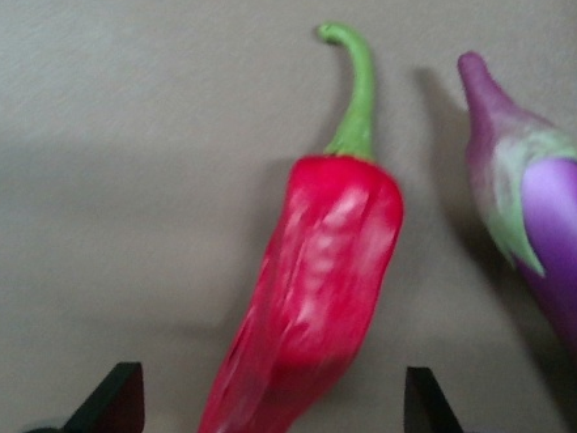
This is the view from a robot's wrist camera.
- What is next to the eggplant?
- a red chili pepper
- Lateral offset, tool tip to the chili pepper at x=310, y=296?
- Right: 0.012 m
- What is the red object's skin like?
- It is glossy and wrinkled, with pale shiny highlights.
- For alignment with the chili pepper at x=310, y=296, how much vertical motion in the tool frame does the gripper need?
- Up: 0.037 m
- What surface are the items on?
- They are on a plain, grayish-beige surface.
